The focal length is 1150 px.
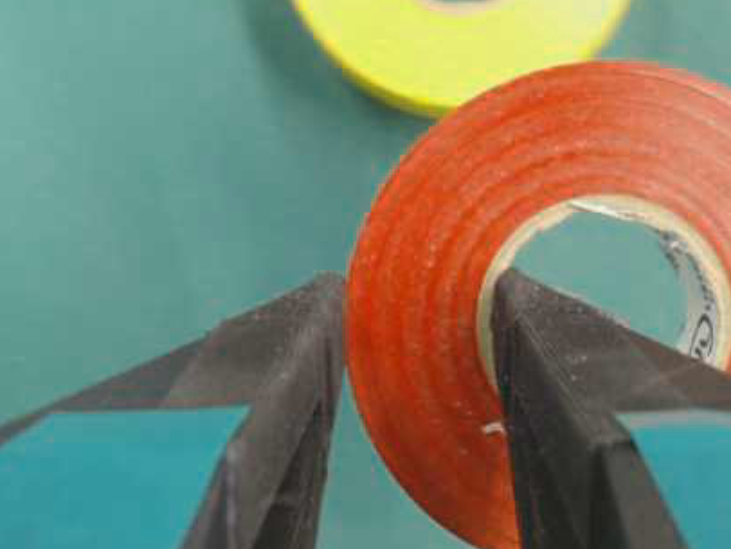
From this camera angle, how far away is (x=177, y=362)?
121 millimetres

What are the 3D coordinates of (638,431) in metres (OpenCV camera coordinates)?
(0.021, 0.012, 0.088)

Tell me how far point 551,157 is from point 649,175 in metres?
0.013

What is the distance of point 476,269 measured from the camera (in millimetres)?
152

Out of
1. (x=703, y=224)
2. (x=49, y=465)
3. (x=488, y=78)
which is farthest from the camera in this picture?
(x=488, y=78)

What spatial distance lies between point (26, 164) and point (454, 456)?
14.6 cm

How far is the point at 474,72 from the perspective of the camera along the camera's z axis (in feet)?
0.781

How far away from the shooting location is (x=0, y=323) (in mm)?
258

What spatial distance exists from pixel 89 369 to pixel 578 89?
14.7cm

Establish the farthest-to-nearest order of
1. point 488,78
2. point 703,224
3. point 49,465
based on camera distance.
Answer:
point 488,78 → point 703,224 → point 49,465

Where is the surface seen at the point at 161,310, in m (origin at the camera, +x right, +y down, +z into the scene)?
(-0.046, 0.008, 0.257)

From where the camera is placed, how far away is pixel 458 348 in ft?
0.502

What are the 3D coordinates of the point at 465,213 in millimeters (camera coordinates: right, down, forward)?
(13, -8, 152)

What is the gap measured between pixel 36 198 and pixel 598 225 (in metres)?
0.126

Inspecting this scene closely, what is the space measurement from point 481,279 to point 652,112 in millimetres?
31

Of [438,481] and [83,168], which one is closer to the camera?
[438,481]

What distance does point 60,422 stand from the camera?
3.78 inches

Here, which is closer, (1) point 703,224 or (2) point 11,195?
(1) point 703,224

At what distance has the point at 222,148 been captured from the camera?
258mm

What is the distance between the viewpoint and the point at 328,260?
256 millimetres

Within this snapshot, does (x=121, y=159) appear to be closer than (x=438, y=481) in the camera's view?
No

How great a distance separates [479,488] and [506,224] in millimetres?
36

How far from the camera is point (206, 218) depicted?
257mm
